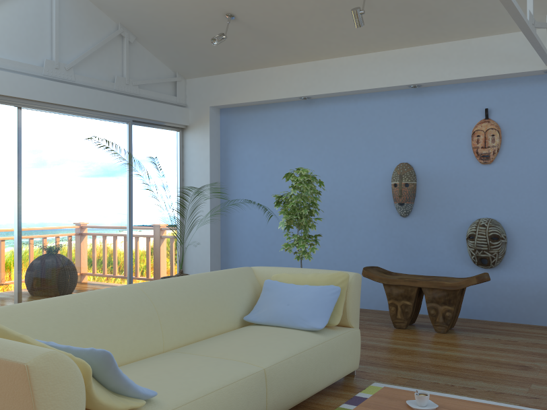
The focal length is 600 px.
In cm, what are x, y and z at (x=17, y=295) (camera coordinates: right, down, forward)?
(-221, 79, 520)

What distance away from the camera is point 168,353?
9.94 ft

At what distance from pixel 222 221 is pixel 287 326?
3.68 metres

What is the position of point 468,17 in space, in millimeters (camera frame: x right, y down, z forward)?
(1660, -1600, 5054)

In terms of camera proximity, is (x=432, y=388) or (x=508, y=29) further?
(x=508, y=29)

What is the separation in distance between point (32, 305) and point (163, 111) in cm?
429

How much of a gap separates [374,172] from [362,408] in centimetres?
374

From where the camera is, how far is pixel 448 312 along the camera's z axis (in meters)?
4.91

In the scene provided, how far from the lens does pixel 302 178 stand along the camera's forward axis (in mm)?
4966

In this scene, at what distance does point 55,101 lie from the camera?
17.9ft

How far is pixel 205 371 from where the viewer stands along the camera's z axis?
2.61 meters

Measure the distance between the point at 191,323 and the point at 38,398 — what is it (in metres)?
1.54

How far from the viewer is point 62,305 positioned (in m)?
2.74

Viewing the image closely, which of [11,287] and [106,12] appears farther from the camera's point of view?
[106,12]

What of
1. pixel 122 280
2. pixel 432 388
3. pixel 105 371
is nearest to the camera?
pixel 105 371

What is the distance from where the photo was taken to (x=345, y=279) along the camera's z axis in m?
3.61

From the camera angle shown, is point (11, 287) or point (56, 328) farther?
point (11, 287)

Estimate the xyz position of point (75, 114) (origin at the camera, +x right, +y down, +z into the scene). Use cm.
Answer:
(-189, -86, 571)

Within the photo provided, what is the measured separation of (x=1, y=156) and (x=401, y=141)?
12.0ft

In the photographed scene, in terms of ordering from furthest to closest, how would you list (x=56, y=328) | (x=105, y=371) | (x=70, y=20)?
(x=70, y=20) → (x=56, y=328) → (x=105, y=371)

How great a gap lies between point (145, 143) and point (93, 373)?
4747 millimetres

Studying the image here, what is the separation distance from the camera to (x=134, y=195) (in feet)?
21.2

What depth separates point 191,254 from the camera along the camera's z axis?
7032 mm
